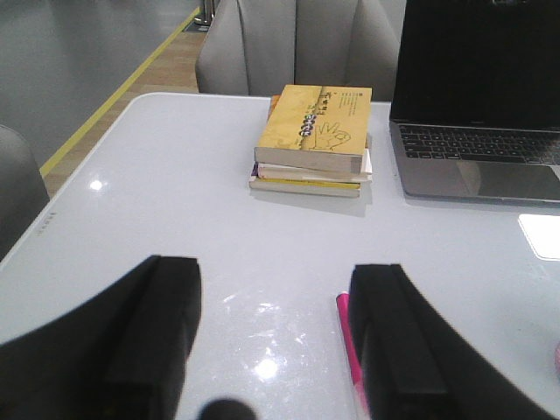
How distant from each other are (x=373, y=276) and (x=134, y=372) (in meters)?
0.06

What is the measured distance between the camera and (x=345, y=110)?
652 millimetres

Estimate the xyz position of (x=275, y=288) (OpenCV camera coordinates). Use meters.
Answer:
(-0.006, 0.106, 0.464)

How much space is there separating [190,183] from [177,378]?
54.2 centimetres

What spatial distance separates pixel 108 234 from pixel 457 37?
0.59 m

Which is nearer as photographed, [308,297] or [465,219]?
[308,297]

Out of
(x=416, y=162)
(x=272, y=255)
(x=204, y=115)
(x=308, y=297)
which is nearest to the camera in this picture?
(x=308, y=297)

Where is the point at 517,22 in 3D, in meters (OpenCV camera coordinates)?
(0.362, -0.257, 0.661)

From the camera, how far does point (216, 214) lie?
560 millimetres

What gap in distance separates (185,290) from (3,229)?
2.316 ft

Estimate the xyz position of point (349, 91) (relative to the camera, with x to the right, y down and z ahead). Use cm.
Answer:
(11.3, -16.3, 70.5)

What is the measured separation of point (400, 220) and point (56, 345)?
520mm

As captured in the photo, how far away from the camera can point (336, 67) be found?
107.0 centimetres

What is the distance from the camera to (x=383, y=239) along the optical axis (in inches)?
20.70

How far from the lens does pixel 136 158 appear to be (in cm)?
66.1

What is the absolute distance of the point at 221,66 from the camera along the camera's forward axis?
0.99 meters

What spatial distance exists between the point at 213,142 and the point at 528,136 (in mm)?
516

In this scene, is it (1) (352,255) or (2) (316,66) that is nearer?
(1) (352,255)

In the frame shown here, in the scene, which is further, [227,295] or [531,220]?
[531,220]

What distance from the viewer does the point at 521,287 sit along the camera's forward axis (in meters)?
0.47

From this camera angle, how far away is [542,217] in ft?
1.84

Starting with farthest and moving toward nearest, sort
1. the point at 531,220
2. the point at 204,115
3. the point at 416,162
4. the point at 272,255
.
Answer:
the point at 204,115
the point at 416,162
the point at 531,220
the point at 272,255

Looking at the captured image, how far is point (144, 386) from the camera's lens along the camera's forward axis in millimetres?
72
